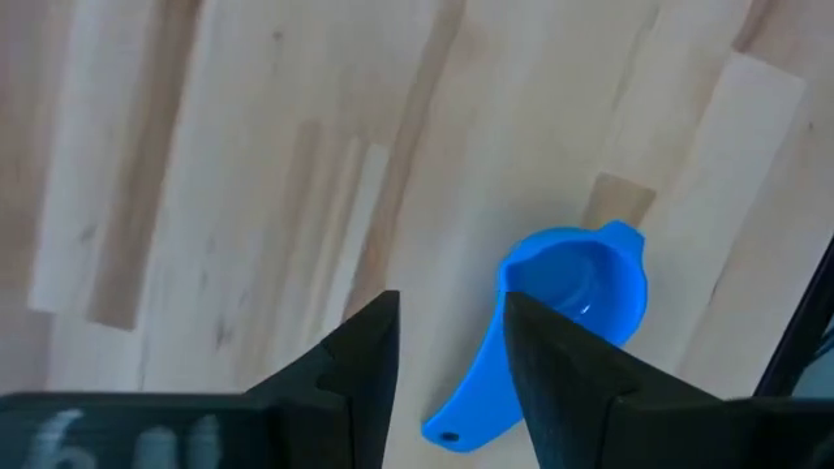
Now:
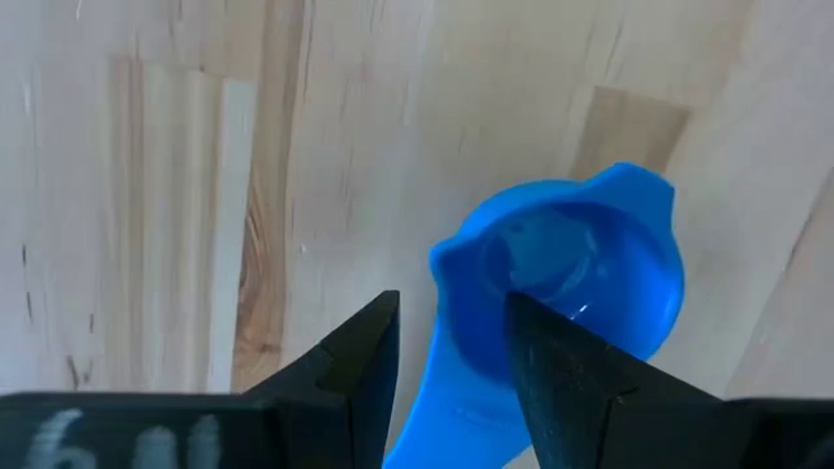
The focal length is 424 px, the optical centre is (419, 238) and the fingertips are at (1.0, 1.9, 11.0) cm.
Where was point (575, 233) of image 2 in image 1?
[585, 262]
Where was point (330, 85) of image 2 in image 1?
[437, 152]
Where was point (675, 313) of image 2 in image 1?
[641, 314]
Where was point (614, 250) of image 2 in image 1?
[606, 274]
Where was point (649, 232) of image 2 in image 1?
[629, 264]
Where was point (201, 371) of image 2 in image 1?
[314, 336]
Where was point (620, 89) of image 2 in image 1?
[615, 175]
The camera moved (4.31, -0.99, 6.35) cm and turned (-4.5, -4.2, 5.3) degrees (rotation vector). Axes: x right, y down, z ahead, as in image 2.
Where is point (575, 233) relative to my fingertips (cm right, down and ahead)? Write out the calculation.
Match in image 1: (585, 262)
Lens distortion: small
Without the rotation = (585, 262) rotated by (4.5, 4.2, -5.3) degrees = (622, 212)
Parallax in x = 622 - 575 = 47 px
Pixels from centre = 622 - 419 = 203 px
Depth = (focal length × move right - pixels from centre × move ahead) / parallax = (424 × 4.31 - 203 × 6.35) / 47 = (1827.44 - 1289.05) / 47 = 538.39 / 47 = 11.5 cm
Right of the camera = (x - centre x) × depth / focal length = (575 - 419) × 11.5 / 424 = 4.2 cm
Down from the camera = (y - centre y) × depth / focal length = (233 - 238) × 11.5 / 424 = -0.1 cm
Offset = (right, down, depth) - fingertips = (4.2, -0.1, 11.5) - (1.0, 1.9, 11.0) = (3.2, -2.0, 0.5) cm
Would the fingertips close on that exact spot? maybe
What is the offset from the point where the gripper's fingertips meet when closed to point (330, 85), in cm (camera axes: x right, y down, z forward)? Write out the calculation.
Match in image 1: (437, 152)
Lens distortion: small
Without the rotation = (437, 152) rotated by (4.5, 4.2, -5.3) degrees = (459, 113)
Parallax in x = 459 - 330 = 129 px
Pixels from centre = 459 - 419 = 40 px
Depth = (focal length × move right - pixels from centre × move ahead) / parallax = (424 × 4.31 - 40 × 6.35) / 129 = (1827.44 - 254) / 129 = 1573.44 / 129 = 12.2 cm
Right of the camera = (x - centre x) × depth / focal length = (330 - 419) × 12.2 / 424 = -2.6 cm
Down from the camera = (y - centre y) × depth / focal length = (85 - 238) × 12.2 / 424 = -4.4 cm
Offset = (right, down, depth) - fingertips = (-2.6, -4.4, 12.2) - (1.0, 1.9, 11.0) = (-3.6, -6.3, 1.2) cm
Would the fingertips close on that exact spot? no
